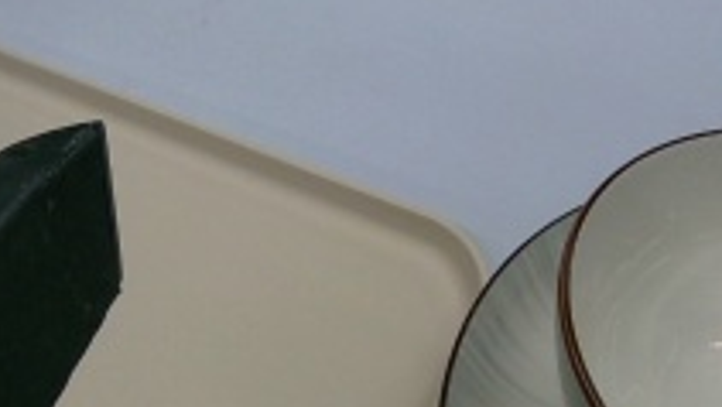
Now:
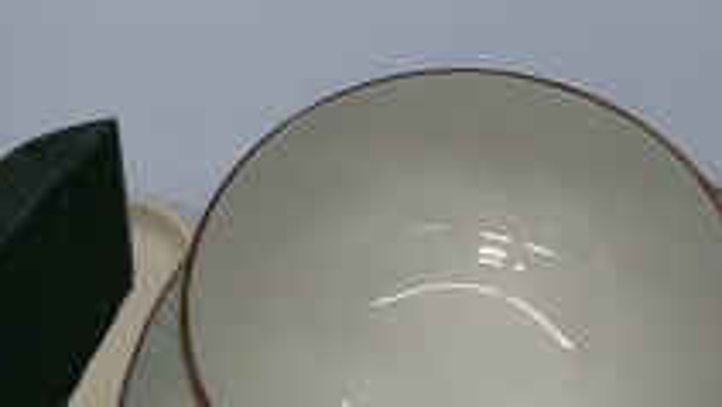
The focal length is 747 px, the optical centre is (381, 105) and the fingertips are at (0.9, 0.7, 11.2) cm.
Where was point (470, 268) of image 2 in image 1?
out of view
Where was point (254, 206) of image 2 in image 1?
[609, 228]
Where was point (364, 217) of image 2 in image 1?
[685, 260]
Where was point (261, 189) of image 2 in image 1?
[618, 212]
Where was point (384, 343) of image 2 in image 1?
[691, 394]
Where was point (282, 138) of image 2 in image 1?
[642, 167]
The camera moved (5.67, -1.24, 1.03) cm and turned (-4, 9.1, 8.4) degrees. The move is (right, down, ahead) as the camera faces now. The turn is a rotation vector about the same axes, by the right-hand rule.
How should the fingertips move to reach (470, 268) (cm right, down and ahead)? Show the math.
In image 1: out of view, so can't triangulate
Depth by eye: about 20.5 cm
Right of the camera = (x - centre x) * depth / focal length = (470 - 381) * 20.5 / 747 = 2.4 cm
Down from the camera = (y - centre y) * depth / focal length = (268 - 105) * 20.5 / 747 = 4.5 cm
From the fingertips = (right, down, depth) - fingertips = (2.4, 4.5, 20.5) - (0.9, 0.7, 11.2) = (1.5, 3.8, 9.3) cm
Would the fingertips close on that exact spot? no
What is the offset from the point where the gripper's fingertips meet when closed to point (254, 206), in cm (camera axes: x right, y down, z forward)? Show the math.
In image 1: (609, 228)
Lens distortion: small
With the camera's turn undone = (609, 228) rotated by (4, -9.1, -8.4) degrees = (494, 147)
Shift in x = 494 - 254 = 240 px
Pixels from centre = 494 - 381 = 113 px
Depth = (focal length * move right - pixels from centre * move ahead) / shift = (747 * 5.67 - 113 * 1.03) / 240 = (4235.49 - 116.39) / 240 = 4119.1 / 240 = 17.2 cm
Right of the camera = (x - centre x) * depth / focal length = (254 - 381) * 17.2 / 747 = -2.9 cm
Down from the camera = (y - centre y) * depth / focal length = (206 - 105) * 17.2 / 747 = 2.3 cm
From the fingertips = (right, down, depth) - fingertips = (-2.9, 2.3, 17.2) - (0.9, 0.7, 11.2) = (-3.8, 1.6, 6.0) cm
Would the fingertips close on that exact spot? no
